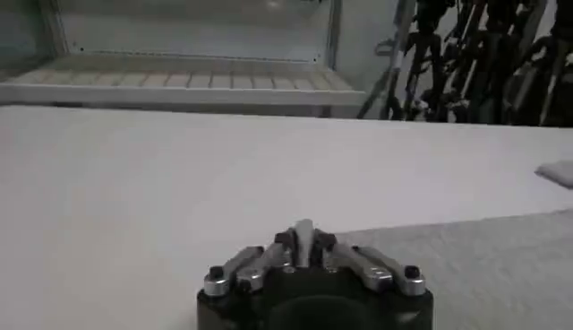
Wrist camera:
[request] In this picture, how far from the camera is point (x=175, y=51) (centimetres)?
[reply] 101.4 centimetres, roughly.
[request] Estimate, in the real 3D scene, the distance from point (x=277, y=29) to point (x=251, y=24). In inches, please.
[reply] Roughly 3.8 inches in a straight line.
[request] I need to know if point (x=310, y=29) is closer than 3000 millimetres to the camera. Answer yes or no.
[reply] Yes
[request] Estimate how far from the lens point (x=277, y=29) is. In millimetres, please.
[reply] Around 1054 millimetres.
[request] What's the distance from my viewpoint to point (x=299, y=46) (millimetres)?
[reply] It's 1094 millimetres away.
